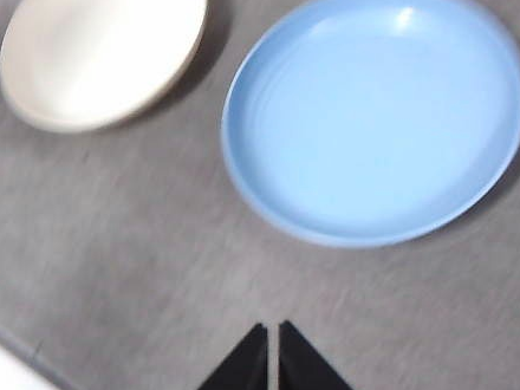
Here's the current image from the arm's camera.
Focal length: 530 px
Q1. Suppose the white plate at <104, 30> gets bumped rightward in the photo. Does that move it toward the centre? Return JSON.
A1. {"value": "yes"}

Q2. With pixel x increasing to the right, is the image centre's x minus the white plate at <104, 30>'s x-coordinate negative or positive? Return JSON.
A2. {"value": "positive"}

